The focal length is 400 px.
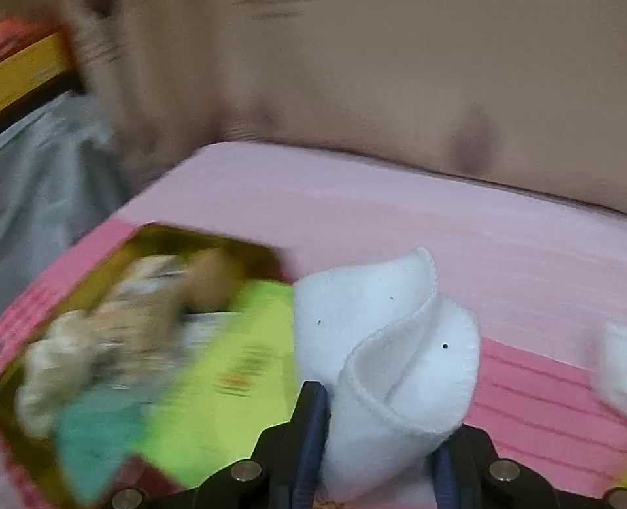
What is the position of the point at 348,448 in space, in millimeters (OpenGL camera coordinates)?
(7, -45, -87)

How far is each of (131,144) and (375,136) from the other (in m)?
0.45

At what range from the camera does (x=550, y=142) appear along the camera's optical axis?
0.34 meters

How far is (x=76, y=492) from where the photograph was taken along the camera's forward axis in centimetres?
18.9

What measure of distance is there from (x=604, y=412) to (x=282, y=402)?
0.20 meters

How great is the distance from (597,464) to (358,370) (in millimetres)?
194

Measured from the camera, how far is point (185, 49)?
1.814 ft

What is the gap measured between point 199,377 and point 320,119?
391mm

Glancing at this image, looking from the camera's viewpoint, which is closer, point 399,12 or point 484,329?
point 484,329

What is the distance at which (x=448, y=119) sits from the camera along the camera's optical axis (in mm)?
400

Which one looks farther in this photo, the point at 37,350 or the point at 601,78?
the point at 601,78

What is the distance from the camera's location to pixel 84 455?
0.663 feet

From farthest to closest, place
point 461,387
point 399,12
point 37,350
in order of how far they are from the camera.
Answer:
point 399,12
point 37,350
point 461,387

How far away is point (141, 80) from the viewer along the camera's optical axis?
1.774ft

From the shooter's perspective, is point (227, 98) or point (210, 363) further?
point (227, 98)

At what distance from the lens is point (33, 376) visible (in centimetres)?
22.3

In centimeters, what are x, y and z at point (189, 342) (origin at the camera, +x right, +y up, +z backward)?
(-9.1, -6.1, -27.7)

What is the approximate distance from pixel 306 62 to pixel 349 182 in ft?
0.54

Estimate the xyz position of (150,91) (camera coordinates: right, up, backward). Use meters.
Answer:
(-0.260, 0.254, -0.557)

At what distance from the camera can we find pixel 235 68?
54.3 centimetres

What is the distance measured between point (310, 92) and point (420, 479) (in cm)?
47.4

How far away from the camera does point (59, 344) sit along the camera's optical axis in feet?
0.82

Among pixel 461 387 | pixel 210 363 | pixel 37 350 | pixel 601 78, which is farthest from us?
pixel 601 78
